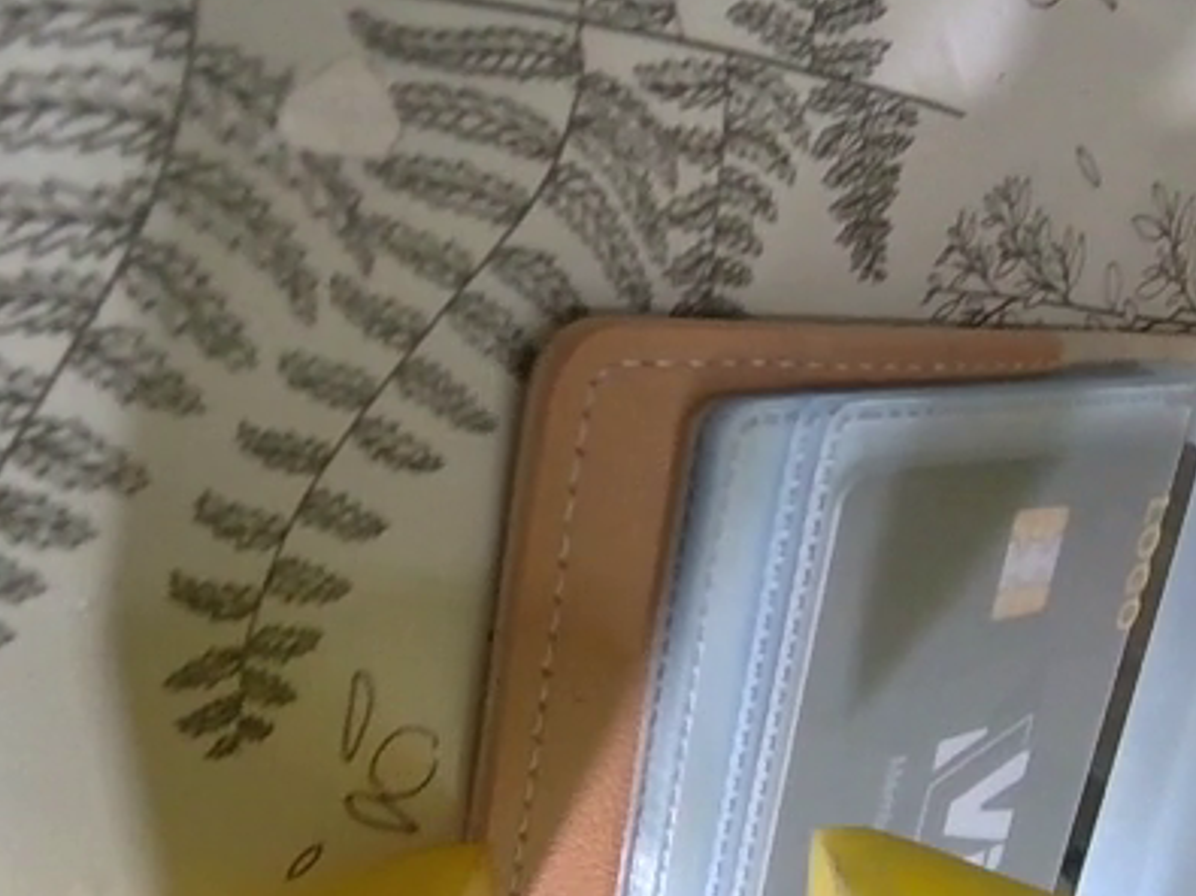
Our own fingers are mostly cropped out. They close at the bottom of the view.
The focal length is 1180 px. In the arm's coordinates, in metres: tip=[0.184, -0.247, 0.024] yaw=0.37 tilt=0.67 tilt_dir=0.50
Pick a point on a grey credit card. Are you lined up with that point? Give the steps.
Grey credit card: at (988, 582)
Going straight down, the gripper lands at: (609, 855)
Error right in the picture ≈ 0.043 m
Error up in the picture ≈ 0.013 m
Picture right, in the arm's axes = (cos(yaw), sin(yaw)) = (cos(0.37), sin(0.37)) = (0.932, 0.362)
Picture up, in the arm's axes = (-sin(yaw), cos(yaw)) = (-0.362, 0.932)
Move = error right × picture right + error up × picture up = 0.043 × (0.932, 0.362) + 0.013 × (-0.362, 0.932) = (0.035, 0.028) m
Goal = tip + move = (0.184, -0.247) + (0.035, 0.028) = (0.219, -0.219) m
Length of the move = √(0.035² + 0.028²) = 0.045 m
Lined up (within 0.02 m)? 0.045 ≥ 0.02, so no
